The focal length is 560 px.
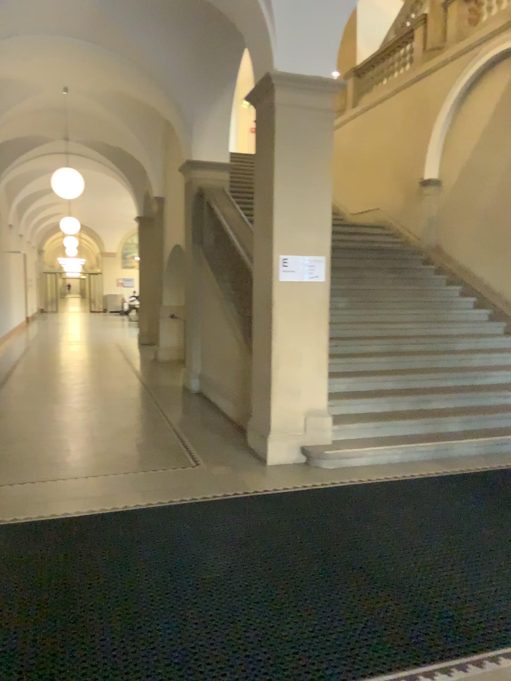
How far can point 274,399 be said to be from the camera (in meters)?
4.86

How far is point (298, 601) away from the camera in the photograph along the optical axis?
2.78m

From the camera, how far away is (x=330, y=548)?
334cm

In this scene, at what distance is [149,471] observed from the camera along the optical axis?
458 cm

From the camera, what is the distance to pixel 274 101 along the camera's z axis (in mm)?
4664

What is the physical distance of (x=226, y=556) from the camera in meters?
3.22

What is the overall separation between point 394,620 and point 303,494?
1558 mm

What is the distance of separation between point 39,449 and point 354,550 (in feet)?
9.50

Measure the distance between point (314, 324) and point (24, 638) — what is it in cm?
322

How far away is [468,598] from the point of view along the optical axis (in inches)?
111

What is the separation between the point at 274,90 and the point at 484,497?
142 inches

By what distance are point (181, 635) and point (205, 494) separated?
5.44ft

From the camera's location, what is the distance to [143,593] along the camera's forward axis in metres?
2.83

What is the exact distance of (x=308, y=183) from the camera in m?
4.79

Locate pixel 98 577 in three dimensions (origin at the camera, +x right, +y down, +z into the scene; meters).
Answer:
(-0.83, 1.29, 2.97)

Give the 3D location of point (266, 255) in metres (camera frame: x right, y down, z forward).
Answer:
(0.10, -0.67, 4.88)

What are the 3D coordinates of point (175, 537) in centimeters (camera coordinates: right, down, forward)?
(-48, 126, 345)
